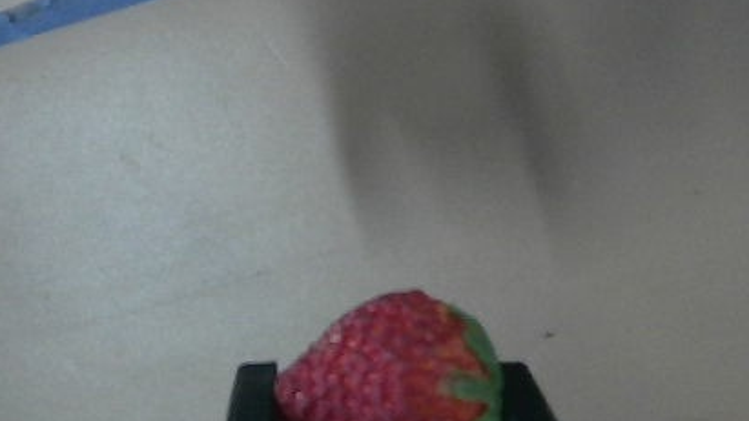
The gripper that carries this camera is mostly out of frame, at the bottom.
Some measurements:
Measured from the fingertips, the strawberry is 3.8 cm away.
